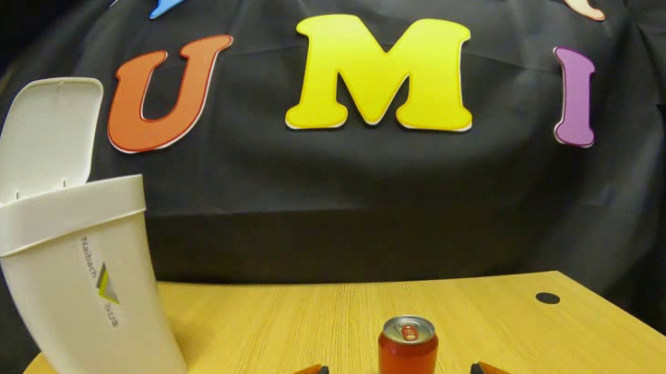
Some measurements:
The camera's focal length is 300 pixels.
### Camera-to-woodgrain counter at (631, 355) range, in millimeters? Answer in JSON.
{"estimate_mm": 188}

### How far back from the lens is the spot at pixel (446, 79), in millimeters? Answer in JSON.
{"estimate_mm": 516}

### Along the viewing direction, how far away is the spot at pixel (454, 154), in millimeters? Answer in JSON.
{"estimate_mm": 519}

